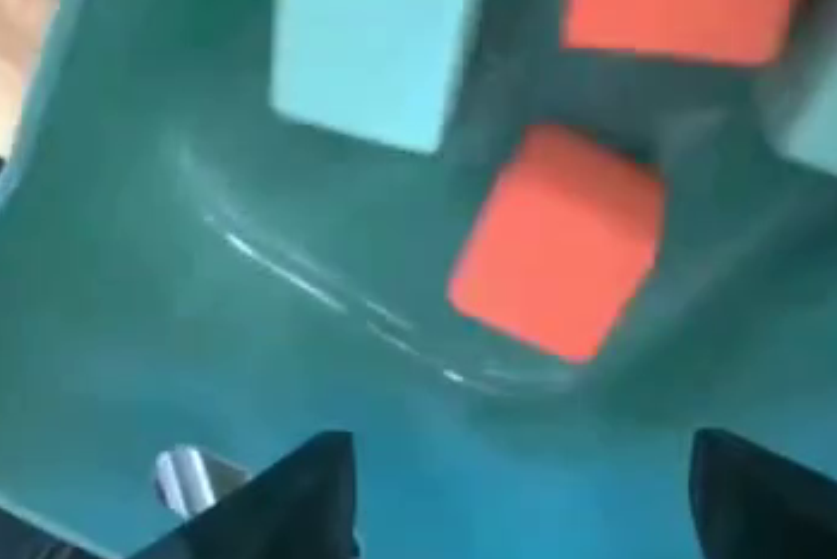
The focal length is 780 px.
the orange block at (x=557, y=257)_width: 3.1 cm
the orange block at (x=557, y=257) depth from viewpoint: 14.4 cm
